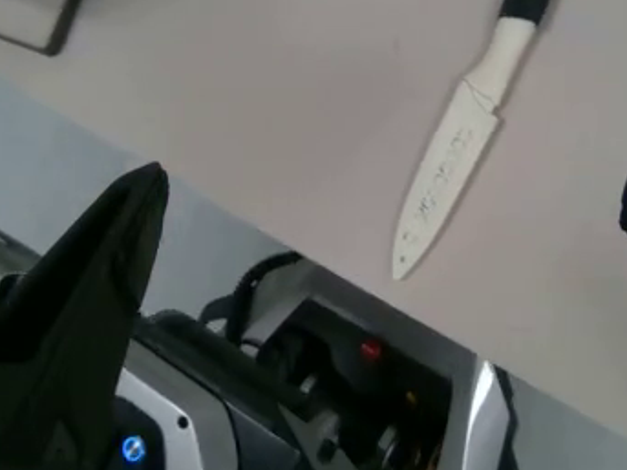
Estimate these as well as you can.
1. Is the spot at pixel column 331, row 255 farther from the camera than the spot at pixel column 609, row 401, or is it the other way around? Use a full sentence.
Between the spot at pixel column 331, row 255 and the spot at pixel column 609, row 401, the more distant from the lens is the spot at pixel column 331, row 255.
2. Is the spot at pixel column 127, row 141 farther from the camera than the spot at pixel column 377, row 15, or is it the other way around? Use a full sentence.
Between the spot at pixel column 127, row 141 and the spot at pixel column 377, row 15, the more distant from the lens is the spot at pixel column 127, row 141.
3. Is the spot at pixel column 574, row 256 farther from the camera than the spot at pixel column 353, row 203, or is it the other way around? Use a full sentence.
Between the spot at pixel column 574, row 256 and the spot at pixel column 353, row 203, the more distant from the lens is the spot at pixel column 353, row 203.
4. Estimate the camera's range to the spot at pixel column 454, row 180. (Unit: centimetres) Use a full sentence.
Looking through the camera, the spot at pixel column 454, row 180 is about 30.6 cm away.
